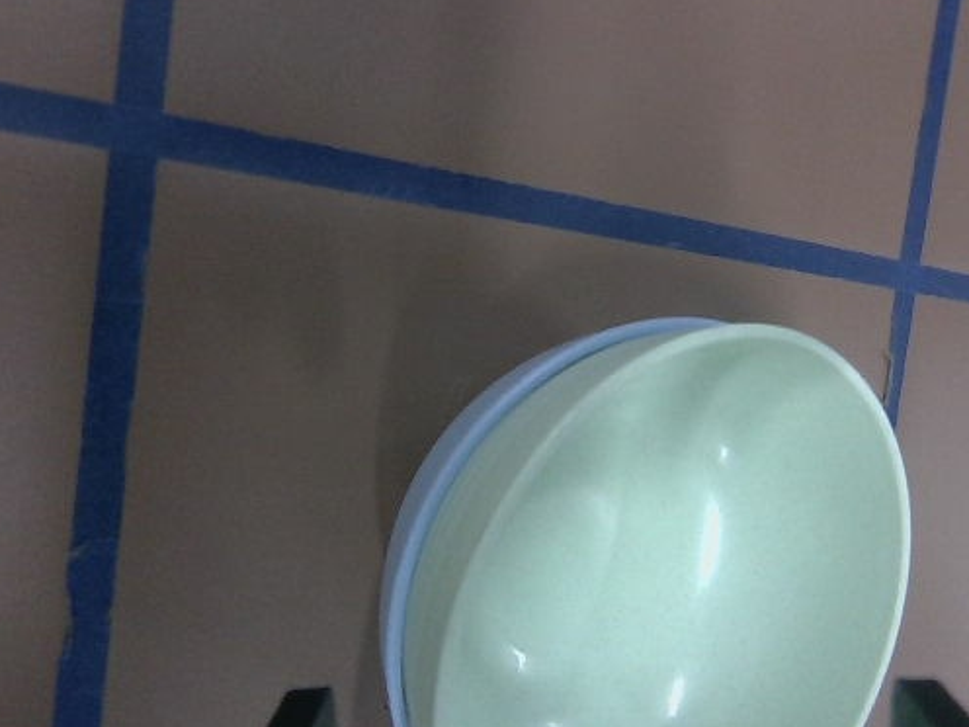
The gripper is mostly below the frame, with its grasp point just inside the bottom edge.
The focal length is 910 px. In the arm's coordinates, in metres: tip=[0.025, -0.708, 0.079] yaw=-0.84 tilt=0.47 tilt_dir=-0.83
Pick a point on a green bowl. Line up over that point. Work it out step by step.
Green bowl: at (663, 569)
Where the gripper would land: (430, 565)
Gap right in the image ≈ 0.064 m
Gap up in the image ≈ -0.008 m
Image right, in the arm's axes = (cos(yaw), sin(yaw)) = (cos(-0.84), sin(-0.84)) = (0.667, -0.745)
Image up, in the arm's axes = (-sin(yaw), cos(yaw)) = (0.745, 0.667)
Move = gap right · image right + gap up · image up = 0.064 · (0.667, -0.745) + (-0.008) · (0.745, 0.667) = (0.037, -0.053) m
Goal = tip + move = (0.025, -0.708) + (0.037, -0.053) = (0.062, -0.761) m
Distance to move = √(0.037² + (-0.053)²) = 0.065 m
Lined up already (within 0.02 m)? 0.065 ≥ 0.02, so no
